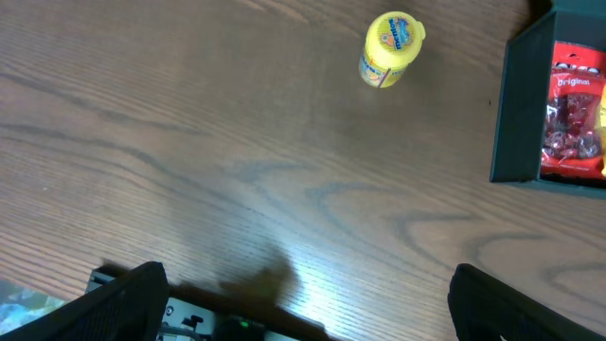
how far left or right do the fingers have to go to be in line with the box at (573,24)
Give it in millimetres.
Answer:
right by 292 mm
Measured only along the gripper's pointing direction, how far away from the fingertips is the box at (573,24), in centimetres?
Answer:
29.9 cm
